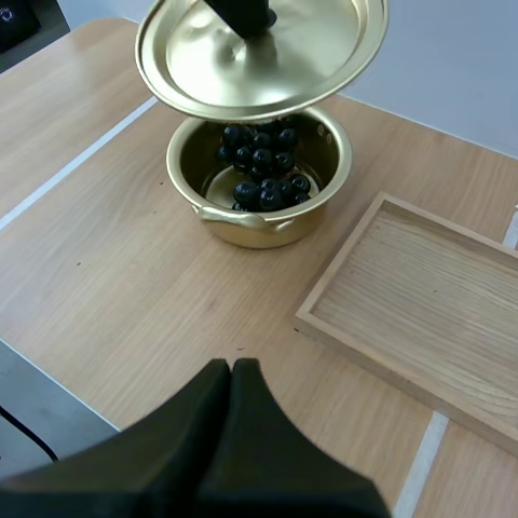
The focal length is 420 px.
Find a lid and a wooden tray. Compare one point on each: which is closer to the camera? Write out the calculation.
Lid: pixel (302, 49), depth ≈ 26.9 cm
Wooden tray: pixel (451, 315), depth ≈ 35.2 cm
Depths: 26.9 < 35.2
Closer: lid
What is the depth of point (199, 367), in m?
0.338
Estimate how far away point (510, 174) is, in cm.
45.3
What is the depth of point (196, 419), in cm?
7.9
